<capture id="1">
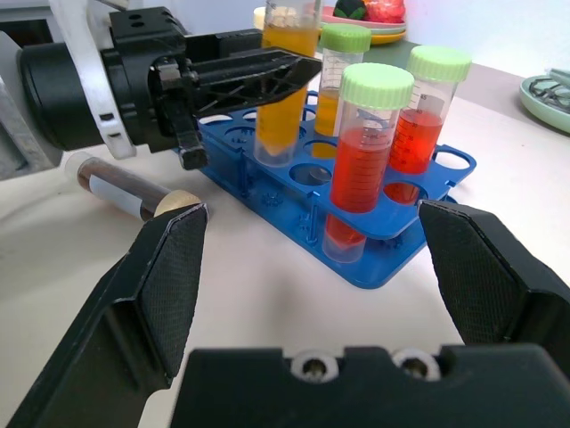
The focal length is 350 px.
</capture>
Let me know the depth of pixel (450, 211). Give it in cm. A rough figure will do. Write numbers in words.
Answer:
Nine centimetres.
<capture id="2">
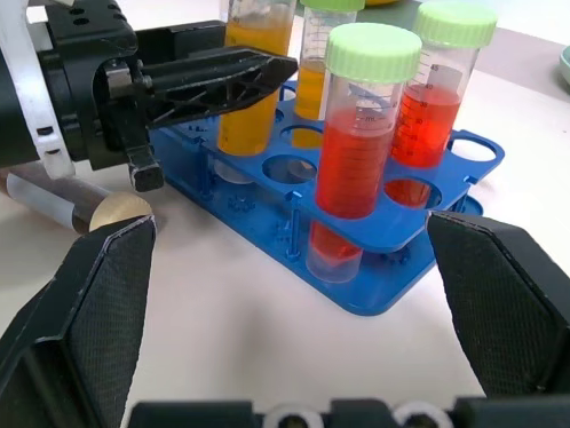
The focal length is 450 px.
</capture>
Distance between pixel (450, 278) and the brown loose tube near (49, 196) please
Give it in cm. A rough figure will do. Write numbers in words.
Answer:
Twenty centimetres.
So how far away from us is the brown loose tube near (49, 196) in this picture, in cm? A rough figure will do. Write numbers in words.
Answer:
Twenty-two centimetres.
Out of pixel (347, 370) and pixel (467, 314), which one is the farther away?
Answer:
Pixel (347, 370).
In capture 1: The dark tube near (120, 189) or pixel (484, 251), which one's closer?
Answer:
Pixel (484, 251).
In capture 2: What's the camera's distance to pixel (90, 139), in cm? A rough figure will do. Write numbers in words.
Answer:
Seventeen centimetres.
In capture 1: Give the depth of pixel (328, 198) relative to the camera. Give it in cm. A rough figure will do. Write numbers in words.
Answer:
Twenty centimetres.
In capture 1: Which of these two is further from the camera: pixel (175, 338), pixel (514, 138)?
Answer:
Pixel (514, 138).
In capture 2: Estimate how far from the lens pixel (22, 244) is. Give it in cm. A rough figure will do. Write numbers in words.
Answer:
Twenty-three centimetres.
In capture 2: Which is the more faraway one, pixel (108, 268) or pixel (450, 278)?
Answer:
Pixel (450, 278).
